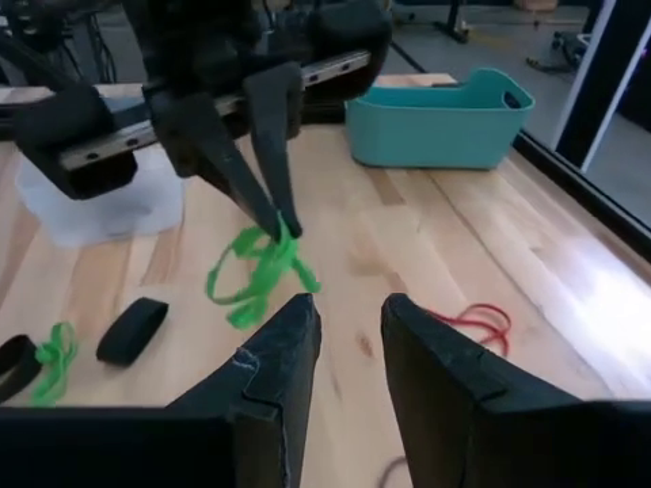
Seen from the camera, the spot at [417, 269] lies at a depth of 37 cm.
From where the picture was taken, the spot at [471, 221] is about 43 cm away.
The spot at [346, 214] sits 43 cm from the camera.
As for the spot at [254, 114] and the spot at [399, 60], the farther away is the spot at [399, 60].
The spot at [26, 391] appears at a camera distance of 27 cm.
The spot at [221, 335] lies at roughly 31 cm from the camera.
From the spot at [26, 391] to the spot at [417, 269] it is 29 cm.
